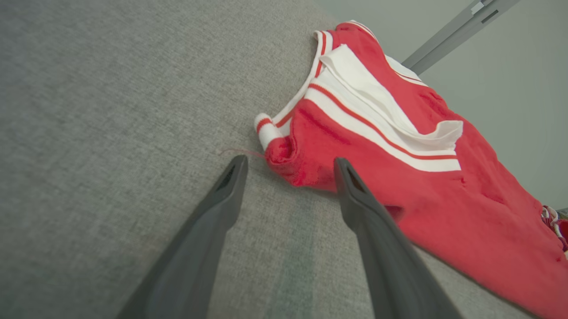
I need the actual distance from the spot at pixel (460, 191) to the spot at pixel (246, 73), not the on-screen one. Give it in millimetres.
186
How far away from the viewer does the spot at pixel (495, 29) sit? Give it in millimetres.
404
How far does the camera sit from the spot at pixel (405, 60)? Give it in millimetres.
500
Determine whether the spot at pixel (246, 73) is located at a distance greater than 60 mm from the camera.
Yes
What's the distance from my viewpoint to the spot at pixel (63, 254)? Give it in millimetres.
60
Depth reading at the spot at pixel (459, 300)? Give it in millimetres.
135
